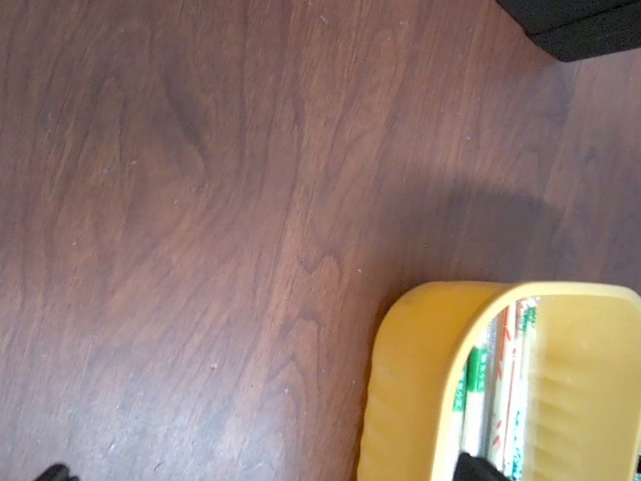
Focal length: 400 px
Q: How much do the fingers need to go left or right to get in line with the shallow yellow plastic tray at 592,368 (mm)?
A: right: 201
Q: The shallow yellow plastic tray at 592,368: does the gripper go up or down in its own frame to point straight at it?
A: down
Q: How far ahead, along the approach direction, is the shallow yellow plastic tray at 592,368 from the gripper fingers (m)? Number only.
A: 0.126
